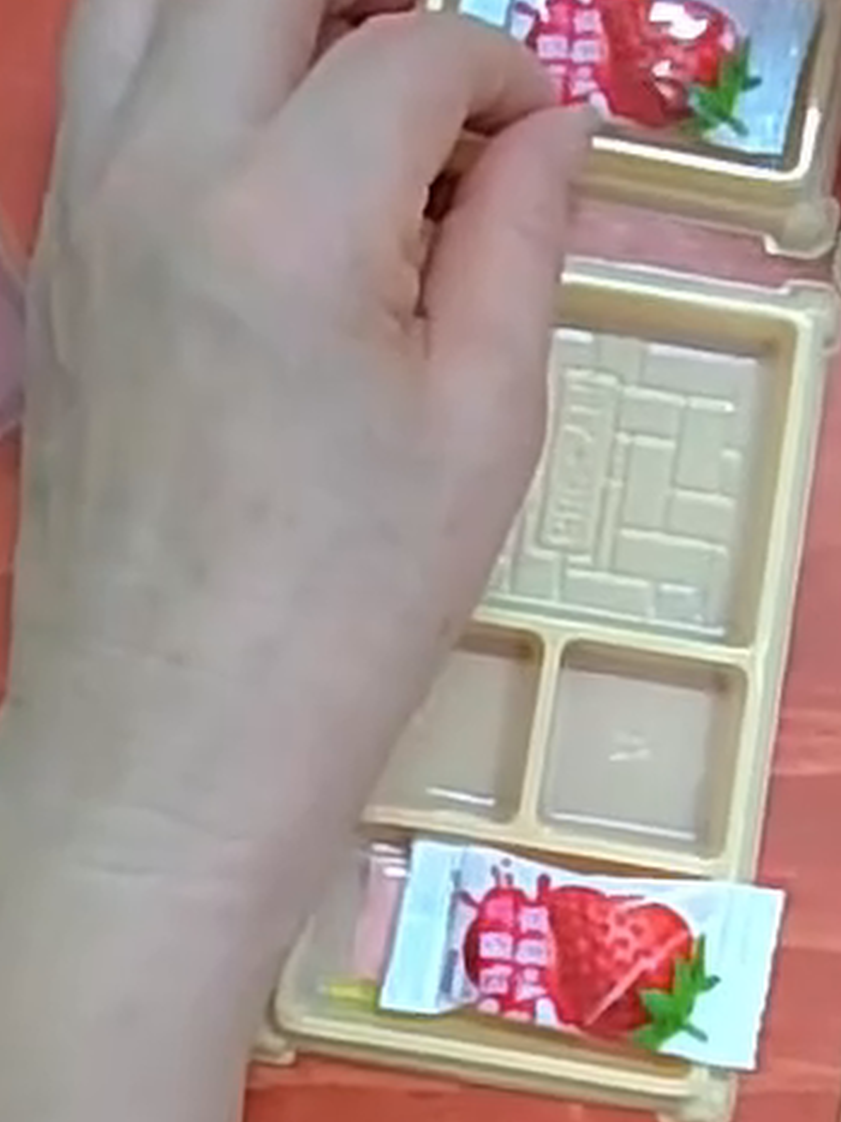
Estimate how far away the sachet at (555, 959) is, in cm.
27.5
